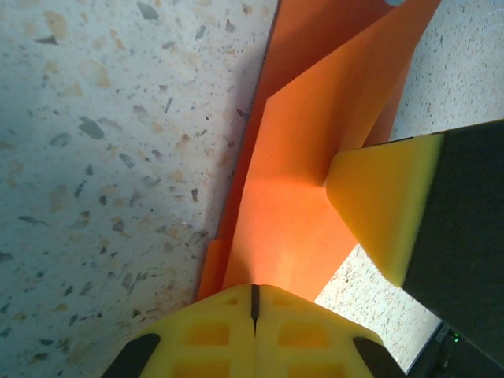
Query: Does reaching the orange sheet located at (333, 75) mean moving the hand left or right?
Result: Looks like right.
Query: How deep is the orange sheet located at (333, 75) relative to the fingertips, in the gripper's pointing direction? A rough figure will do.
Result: About 3 centimeters.
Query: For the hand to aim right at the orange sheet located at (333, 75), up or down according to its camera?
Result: Move the hand up.
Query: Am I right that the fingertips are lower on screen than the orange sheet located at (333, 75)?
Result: Yes.
